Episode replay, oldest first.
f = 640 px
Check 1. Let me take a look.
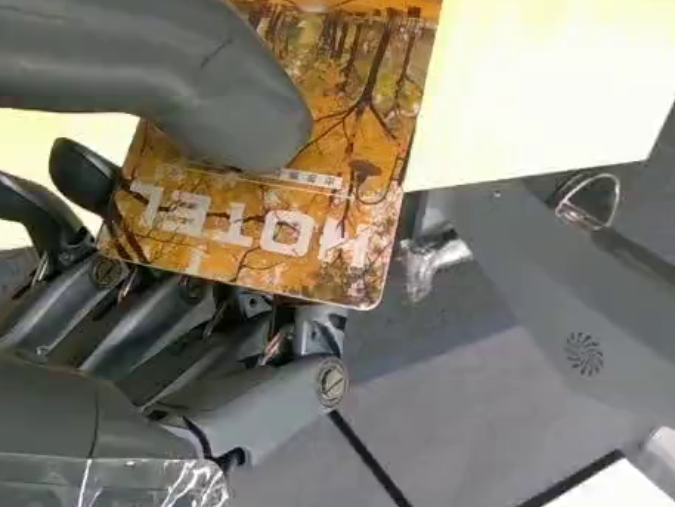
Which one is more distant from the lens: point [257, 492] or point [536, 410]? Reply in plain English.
Point [536, 410], it's more distant.
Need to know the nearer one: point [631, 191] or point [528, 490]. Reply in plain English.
Closer: point [631, 191]
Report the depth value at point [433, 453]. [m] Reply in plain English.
Its depth is about 2.42 metres.
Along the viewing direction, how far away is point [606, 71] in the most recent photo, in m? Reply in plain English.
0.42 metres, roughly.
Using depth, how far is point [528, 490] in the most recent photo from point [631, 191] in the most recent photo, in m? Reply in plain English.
Just about 1.62 metres.
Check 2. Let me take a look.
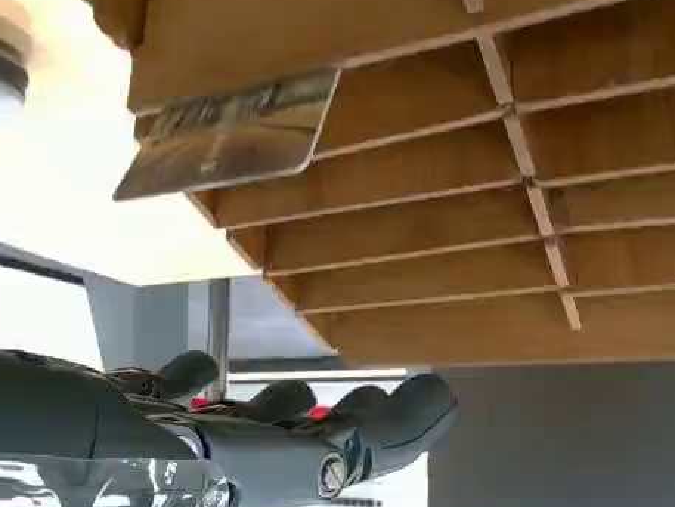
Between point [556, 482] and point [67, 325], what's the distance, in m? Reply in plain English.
3.61 metres
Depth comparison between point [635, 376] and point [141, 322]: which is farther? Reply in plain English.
Probably point [141, 322].
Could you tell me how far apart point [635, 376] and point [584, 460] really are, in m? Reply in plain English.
It's about 0.05 metres.
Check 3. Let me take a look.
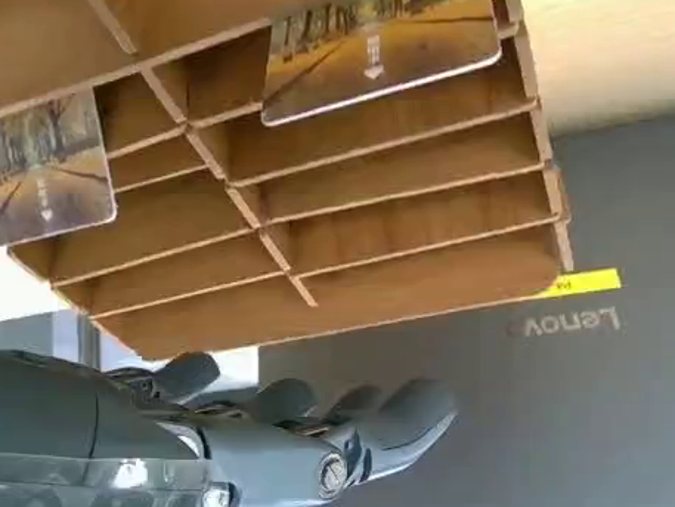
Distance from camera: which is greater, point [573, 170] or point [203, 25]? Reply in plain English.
point [573, 170]
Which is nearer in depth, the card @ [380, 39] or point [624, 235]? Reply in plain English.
The card @ [380, 39] is closer.
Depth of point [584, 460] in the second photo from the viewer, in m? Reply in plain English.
Estimated at 0.32 metres.
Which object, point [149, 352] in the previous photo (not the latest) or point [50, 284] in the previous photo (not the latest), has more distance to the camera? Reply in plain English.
Point [50, 284] in the previous photo (not the latest) is the more distant one.
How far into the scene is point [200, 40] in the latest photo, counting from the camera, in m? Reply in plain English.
0.17 metres from the camera.
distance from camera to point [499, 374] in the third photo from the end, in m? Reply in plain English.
Depth: 2.39 metres.
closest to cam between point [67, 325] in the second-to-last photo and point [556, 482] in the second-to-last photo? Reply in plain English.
Closer: point [556, 482] in the second-to-last photo
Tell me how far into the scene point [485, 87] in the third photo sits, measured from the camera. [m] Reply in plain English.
Its depth is about 0.19 metres.
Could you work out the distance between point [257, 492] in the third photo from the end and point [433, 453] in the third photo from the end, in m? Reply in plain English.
About 0.74 metres, straight-line.
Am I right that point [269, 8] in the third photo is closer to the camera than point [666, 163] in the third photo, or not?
Yes
